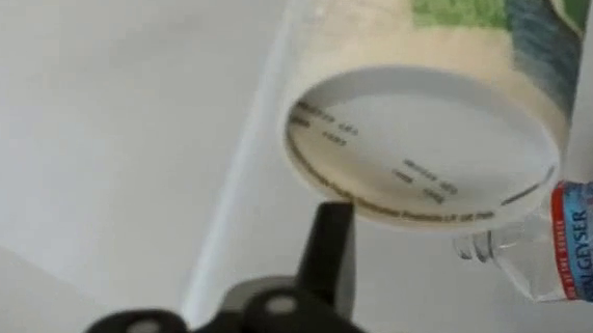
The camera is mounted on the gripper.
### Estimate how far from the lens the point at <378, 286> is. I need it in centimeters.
Its depth is about 47.2 cm.

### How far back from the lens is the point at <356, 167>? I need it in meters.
Depth: 0.175 m.

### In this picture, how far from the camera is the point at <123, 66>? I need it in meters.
It's 0.344 m away.

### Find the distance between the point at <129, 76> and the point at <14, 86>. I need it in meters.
I'd say 0.064 m.

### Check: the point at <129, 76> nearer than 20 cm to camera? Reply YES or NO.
NO

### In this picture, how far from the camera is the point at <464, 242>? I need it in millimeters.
Its depth is about 352 mm.

